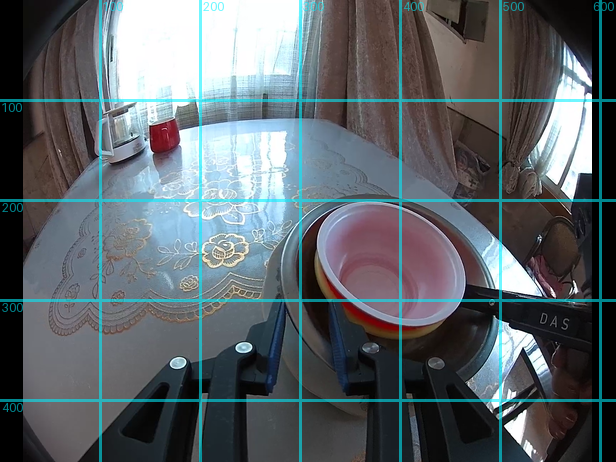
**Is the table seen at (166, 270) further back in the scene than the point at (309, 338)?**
Yes.

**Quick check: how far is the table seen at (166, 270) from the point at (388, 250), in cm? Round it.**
23 cm.

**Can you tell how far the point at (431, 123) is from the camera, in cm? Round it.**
97 cm.

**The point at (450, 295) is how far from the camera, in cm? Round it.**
12 cm.

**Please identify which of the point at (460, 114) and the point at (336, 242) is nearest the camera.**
The point at (336, 242).

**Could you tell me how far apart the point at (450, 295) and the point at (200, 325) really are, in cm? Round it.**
20 cm.

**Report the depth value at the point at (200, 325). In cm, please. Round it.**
17 cm.

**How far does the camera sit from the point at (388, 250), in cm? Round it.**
18 cm.

